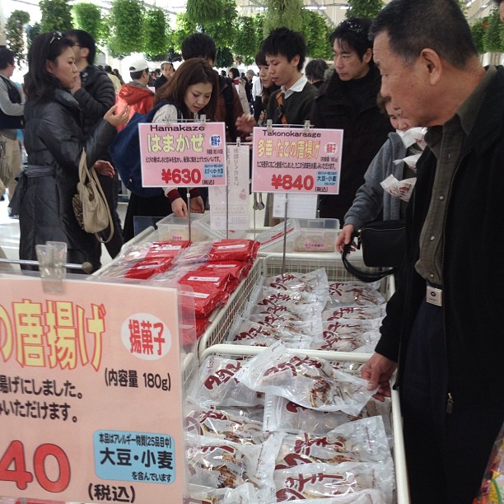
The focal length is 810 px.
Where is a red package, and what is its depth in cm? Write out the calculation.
Location: (234, 250)
Edges: (210, 252), (258, 248)
Apparent size = sqrt((258 - 210)^2 + (252 - 248)^2) = 48 px
Physical size ≈ 15.7 cm
Depth = focal length * physical size / apparent size = 810 * 15.7 / 48 = 264.9 cm
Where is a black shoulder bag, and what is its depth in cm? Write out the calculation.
Location: (379, 249)
Edges: (355, 276), (403, 220)
Apparent size = sqrt((403 - 355)^2 + (276 - 220)^2) = 74 px
Physical size ≈ 23.4 cm
Depth = focal length * physical size / apparent size = 810 * 23.4 / 74 = 256.1 cm
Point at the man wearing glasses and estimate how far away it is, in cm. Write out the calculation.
Location: (352, 111)
Edges: (342, 221), (355, 17)
Apparent size = sqrt((355 - 342)^2 + (221 - 17)^2) = 204 px
Physical size ≈ 86.6 cm
Depth = focal length * physical size / apparent size = 810 * 86.6 / 204 = 343.9 cm
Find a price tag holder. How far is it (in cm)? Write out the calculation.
Location: (296, 161)
Edges: (252, 160), (340, 161)
Apparent size = sqrt((340 - 252)^2 + (161 - 160)^2) = 88 px
Physical size ≈ 30.6 cm
Depth = focal length * physical size / apparent size = 810 * 30.6 / 88 = 281.7 cm
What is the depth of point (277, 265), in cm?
297.5
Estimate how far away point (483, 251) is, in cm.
185.1
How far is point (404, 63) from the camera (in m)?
1.877
